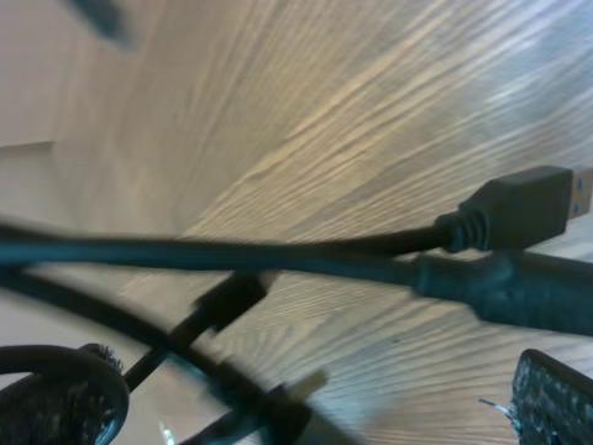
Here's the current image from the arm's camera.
**What is the distance between the camera and the spot at pixel x=335, y=328? (Unit: mm)**
385

**Quick check: how far is the spot at pixel x=278, y=326 from the spot at pixel x=325, y=354? (Unit: mm)**
72

**How much distance separates the camera from the spot at pixel x=430, y=354? (Unit: mm)**
308

**How far away from the viewer does the spot at pixel x=477, y=226 sit? (Unit: mm)**
143

